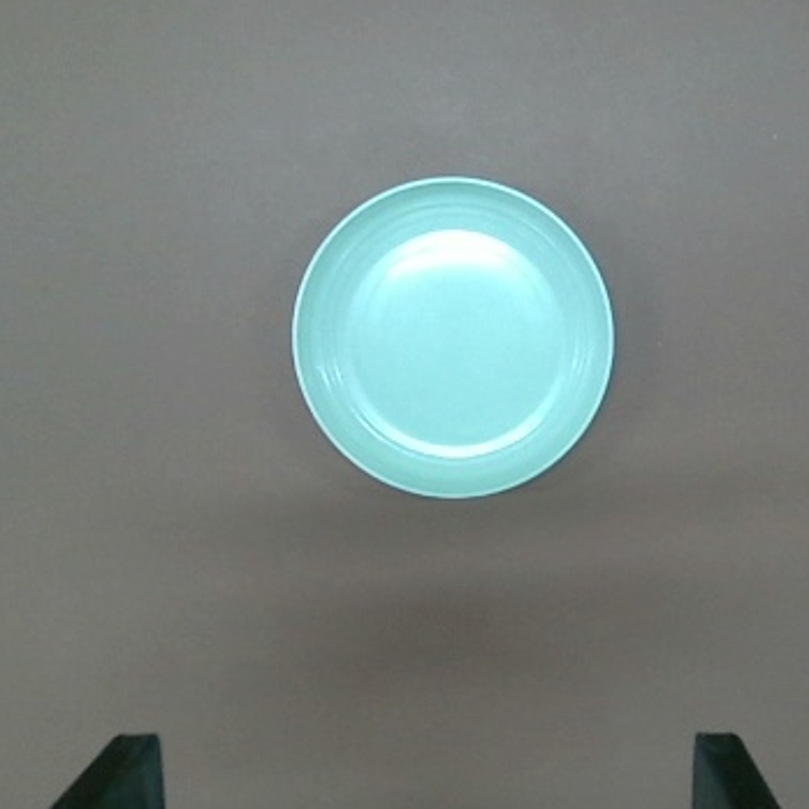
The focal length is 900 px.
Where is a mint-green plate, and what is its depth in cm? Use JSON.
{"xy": [450, 309], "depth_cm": 57.0}
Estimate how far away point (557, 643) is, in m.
0.605
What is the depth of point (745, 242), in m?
0.571
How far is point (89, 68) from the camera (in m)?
0.553
